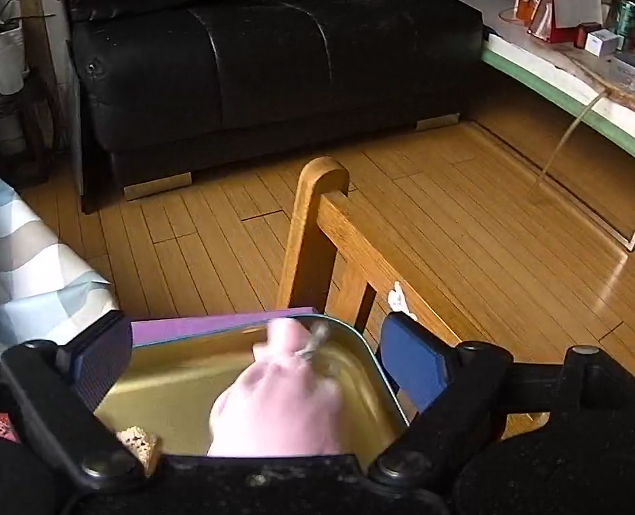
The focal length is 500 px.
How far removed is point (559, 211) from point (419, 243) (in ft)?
1.253

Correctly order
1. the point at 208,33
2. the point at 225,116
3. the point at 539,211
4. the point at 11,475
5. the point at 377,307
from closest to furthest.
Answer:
the point at 11,475
the point at 377,307
the point at 208,33
the point at 225,116
the point at 539,211

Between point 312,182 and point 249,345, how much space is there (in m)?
0.107

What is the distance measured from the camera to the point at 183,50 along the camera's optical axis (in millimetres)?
857

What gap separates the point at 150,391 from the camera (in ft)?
0.911

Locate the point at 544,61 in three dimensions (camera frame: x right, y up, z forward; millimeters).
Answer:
(542, 435, 1033)

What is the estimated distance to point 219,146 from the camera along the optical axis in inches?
40.63

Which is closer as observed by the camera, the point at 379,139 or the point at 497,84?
the point at 379,139

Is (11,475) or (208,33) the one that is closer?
(11,475)

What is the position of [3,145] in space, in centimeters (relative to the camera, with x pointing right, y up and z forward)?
(-75.1, 25.4, 102.7)

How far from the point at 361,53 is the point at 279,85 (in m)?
0.202

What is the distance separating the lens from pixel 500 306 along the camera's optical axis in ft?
2.857

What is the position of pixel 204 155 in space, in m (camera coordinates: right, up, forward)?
(-0.237, 0.214, 1.029)

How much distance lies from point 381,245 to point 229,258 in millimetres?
673

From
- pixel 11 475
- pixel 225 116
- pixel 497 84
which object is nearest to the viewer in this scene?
pixel 11 475

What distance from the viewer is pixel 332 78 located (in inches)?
40.48

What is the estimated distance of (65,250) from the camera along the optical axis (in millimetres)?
451

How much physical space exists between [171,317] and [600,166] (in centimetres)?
113.1

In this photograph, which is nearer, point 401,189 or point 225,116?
point 225,116

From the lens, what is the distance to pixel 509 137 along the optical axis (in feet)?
4.282

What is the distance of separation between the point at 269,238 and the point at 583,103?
2.431ft

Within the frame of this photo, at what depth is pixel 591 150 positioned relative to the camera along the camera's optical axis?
1.262 m

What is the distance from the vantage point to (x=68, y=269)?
431mm
